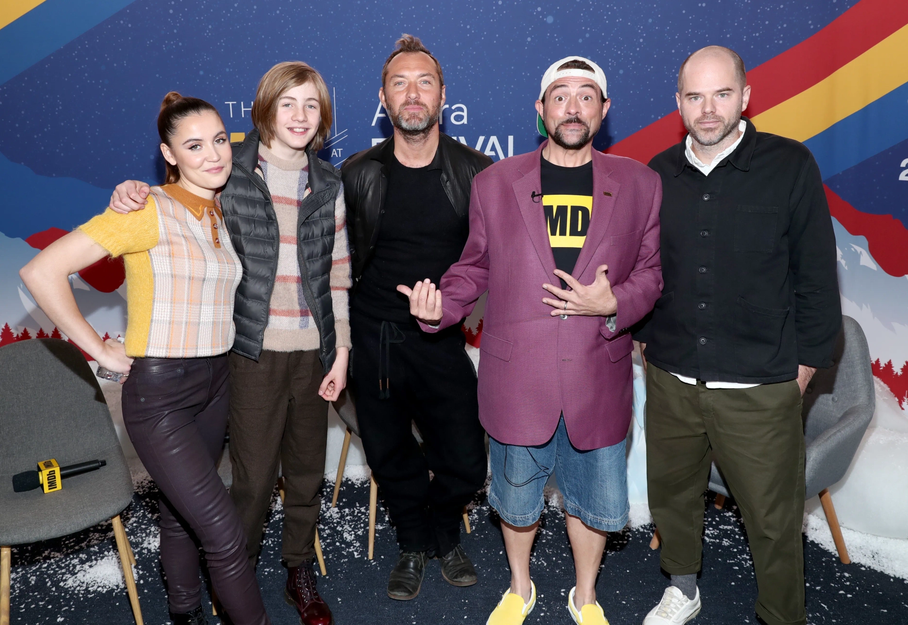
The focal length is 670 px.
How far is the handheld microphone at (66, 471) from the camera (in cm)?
270.3
